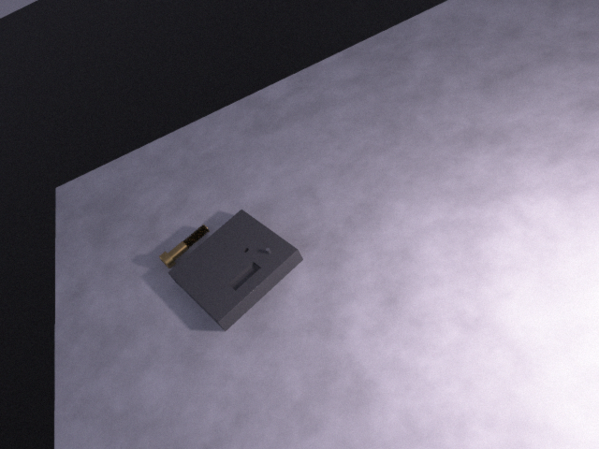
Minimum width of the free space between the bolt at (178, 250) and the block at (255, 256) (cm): 2.1
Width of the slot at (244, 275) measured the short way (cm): 1.8
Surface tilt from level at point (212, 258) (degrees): 0
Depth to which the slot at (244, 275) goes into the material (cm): 0.6
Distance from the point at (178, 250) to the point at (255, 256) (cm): 13.7
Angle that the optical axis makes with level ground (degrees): 44
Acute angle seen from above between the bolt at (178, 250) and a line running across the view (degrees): 40
